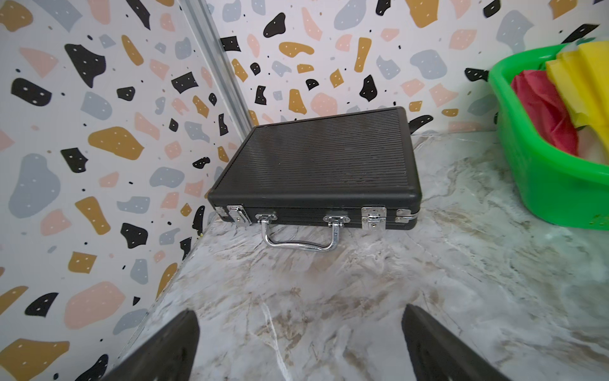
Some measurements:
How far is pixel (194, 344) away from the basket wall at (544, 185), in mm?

Approximately 312 millimeters

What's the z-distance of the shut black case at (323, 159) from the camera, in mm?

Approximately 314 millimeters

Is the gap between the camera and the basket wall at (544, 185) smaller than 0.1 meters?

No

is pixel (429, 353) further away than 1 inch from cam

Yes

